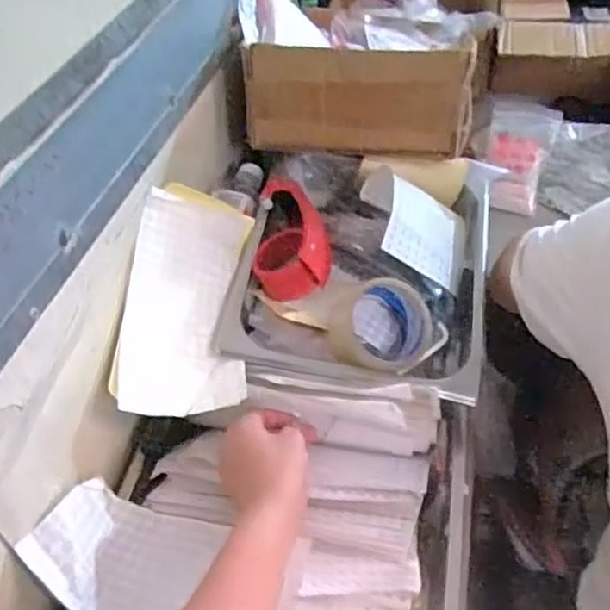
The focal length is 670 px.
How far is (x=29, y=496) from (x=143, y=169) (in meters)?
0.30

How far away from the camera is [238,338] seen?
2.163ft

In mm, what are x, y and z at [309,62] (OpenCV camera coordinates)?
(5, -275, 763)

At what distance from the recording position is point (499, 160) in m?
0.91

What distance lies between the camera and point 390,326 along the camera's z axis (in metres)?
0.69

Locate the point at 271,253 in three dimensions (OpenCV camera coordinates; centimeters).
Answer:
(-3.6, -5.5, 72.5)

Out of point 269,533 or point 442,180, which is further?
point 442,180

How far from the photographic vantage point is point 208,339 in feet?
2.18

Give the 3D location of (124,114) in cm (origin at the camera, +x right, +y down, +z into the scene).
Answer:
(-15.7, -16.6, 58.9)

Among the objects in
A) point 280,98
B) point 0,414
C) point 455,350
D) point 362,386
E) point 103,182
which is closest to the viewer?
point 0,414

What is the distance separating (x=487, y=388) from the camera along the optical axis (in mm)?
857

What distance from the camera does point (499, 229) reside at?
90.7cm

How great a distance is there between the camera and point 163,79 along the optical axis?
2.140 feet

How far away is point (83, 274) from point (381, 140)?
40.0 centimetres

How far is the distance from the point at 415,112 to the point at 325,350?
30.1 cm

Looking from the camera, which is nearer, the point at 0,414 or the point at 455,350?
the point at 0,414

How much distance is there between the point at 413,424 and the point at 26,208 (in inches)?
14.43

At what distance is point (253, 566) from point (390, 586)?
0.15 metres

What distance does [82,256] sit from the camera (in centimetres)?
54.6

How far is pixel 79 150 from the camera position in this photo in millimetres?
527

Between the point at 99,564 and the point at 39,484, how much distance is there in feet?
0.27

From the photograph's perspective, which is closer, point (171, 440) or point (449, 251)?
point (171, 440)

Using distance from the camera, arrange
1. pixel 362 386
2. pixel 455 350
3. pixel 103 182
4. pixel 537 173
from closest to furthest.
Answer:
pixel 103 182 < pixel 362 386 < pixel 455 350 < pixel 537 173
